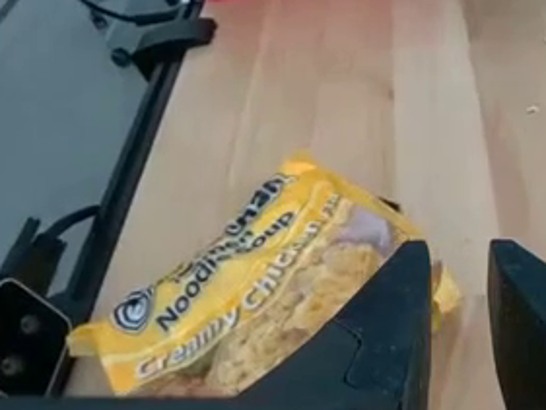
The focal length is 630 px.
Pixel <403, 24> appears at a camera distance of 38.7 cm.
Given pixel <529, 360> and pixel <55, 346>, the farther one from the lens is pixel <55, 346>.
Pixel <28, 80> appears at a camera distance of 240.0 cm.
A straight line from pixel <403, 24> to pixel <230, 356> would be 24.8 cm long.
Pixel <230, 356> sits 22.9 cm from the camera.
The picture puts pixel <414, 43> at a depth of 36.9 cm.
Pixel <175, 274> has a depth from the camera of 27.6 cm.
